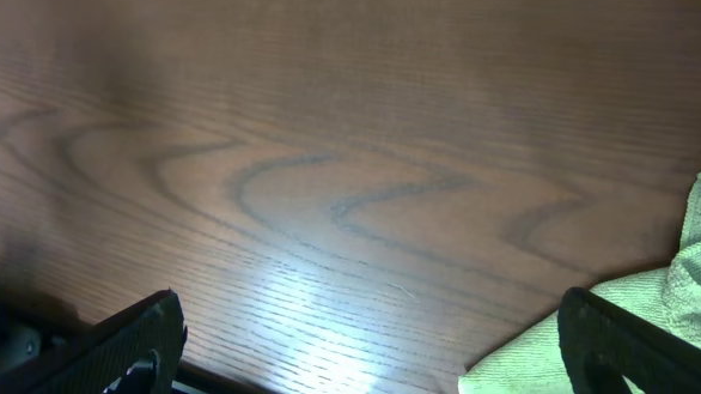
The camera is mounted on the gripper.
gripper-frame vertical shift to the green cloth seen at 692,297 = 9 cm down
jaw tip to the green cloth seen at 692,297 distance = 24 cm
